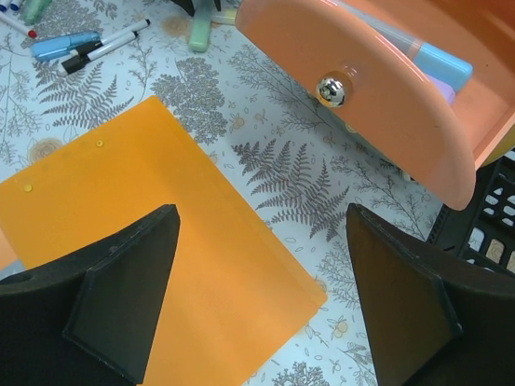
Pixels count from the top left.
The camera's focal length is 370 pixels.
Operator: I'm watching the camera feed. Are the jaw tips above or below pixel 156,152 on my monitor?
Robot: below
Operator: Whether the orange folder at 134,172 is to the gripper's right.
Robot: no
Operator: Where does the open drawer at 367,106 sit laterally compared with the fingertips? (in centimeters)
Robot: 6.5 centimeters right
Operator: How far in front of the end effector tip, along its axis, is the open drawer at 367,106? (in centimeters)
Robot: 9.5 centimeters
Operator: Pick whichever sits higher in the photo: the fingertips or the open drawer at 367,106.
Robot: the open drawer at 367,106
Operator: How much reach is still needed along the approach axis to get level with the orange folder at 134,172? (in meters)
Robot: 0.177 meters
